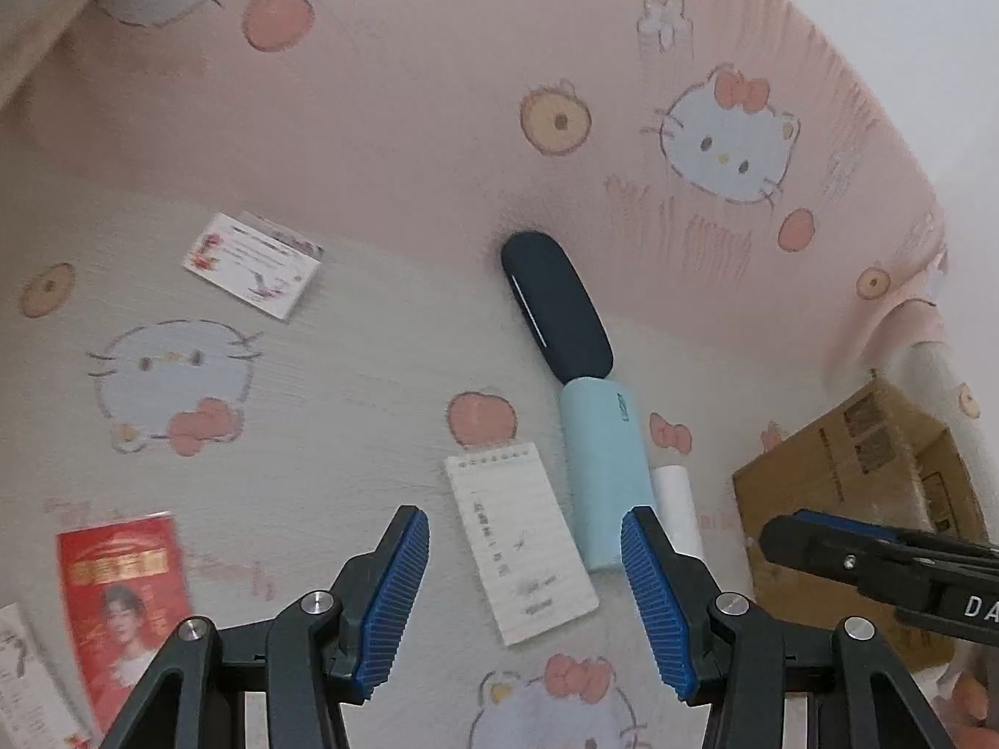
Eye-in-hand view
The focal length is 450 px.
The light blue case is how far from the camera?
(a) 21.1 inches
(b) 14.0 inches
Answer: b
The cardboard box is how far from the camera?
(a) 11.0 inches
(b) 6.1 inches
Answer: a
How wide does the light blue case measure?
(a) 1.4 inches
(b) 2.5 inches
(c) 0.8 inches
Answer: b
